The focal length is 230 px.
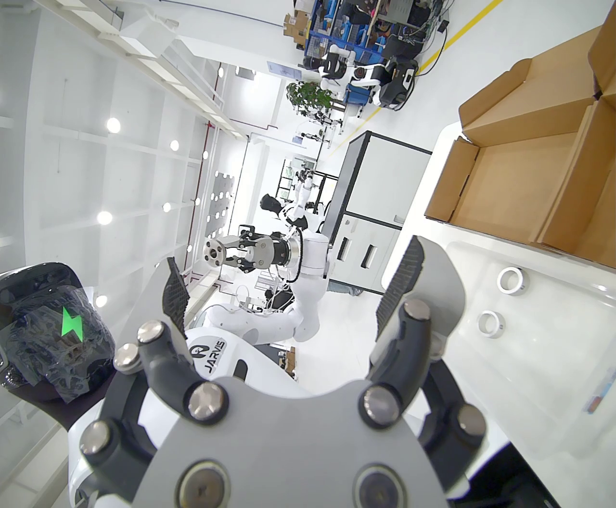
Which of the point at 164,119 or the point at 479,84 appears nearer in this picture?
the point at 479,84

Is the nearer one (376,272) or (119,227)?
(376,272)

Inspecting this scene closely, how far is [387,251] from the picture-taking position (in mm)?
1186

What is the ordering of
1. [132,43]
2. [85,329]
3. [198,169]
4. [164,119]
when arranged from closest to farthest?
[85,329]
[132,43]
[164,119]
[198,169]

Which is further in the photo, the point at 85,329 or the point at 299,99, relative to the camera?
the point at 299,99

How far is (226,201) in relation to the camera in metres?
6.469

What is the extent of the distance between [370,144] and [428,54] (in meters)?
2.925

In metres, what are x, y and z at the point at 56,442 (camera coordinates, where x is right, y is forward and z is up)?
(-3.174, 2.762, -2.551)

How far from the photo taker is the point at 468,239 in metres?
0.522

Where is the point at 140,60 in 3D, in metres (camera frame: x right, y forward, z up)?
(-2.324, 3.266, 2.858)

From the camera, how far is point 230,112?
19.366 ft

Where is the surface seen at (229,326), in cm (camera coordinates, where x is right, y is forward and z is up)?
(-16.4, 56.5, -18.7)

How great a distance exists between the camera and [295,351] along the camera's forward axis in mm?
5688

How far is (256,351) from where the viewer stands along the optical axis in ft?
1.453

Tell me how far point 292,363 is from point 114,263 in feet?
13.363

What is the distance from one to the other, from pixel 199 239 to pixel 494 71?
647.9 centimetres

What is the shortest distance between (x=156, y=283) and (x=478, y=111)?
30.03 inches

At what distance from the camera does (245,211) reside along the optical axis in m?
6.587

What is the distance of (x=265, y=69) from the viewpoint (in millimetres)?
3771

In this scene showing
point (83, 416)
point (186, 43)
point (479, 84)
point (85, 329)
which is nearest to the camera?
point (83, 416)

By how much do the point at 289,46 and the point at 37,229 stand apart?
4.184m

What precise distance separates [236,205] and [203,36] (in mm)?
3850

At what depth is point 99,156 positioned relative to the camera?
3.198 meters
